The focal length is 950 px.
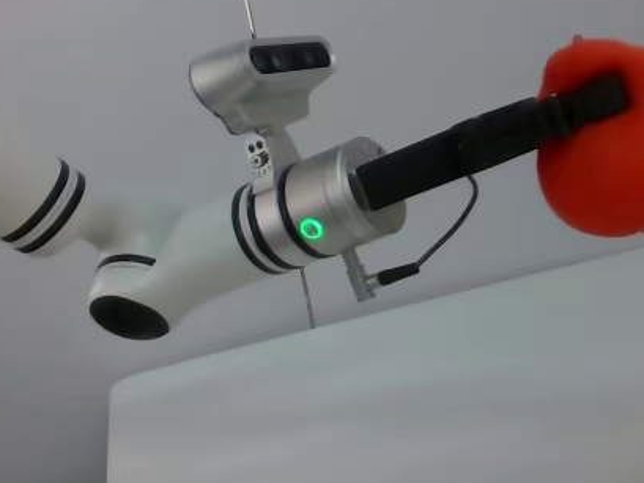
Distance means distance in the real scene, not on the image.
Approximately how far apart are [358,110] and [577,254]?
282 millimetres

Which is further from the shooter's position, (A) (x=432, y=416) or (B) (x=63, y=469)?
(B) (x=63, y=469)

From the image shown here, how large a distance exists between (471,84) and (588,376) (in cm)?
35.8

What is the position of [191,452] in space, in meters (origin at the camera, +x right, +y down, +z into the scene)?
(-0.092, 0.150, 0.689)

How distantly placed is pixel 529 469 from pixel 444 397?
5.50 inches

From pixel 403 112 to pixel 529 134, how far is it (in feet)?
1.668

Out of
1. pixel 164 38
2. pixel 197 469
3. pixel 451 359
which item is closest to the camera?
pixel 197 469

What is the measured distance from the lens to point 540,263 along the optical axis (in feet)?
3.219

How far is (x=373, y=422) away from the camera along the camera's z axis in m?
0.676

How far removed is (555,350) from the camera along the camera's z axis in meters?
0.749

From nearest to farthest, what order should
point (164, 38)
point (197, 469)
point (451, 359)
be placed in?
point (197, 469) → point (451, 359) → point (164, 38)

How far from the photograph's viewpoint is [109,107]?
86.9cm

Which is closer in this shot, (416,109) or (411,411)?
(411,411)

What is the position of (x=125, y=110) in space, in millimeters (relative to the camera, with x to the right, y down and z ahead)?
(-175, -117, 872)

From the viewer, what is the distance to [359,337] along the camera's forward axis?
0.875 meters

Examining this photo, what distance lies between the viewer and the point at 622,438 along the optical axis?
574 mm

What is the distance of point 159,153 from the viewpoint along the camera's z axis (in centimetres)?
88.4

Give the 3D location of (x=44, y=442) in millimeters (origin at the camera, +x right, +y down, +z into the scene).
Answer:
(-253, 185, 907)

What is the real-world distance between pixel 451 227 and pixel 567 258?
0.441ft

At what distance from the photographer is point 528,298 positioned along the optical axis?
89.8 centimetres

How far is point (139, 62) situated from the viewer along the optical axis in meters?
0.866

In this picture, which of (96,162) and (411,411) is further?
(96,162)

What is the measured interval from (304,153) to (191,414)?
0.280m
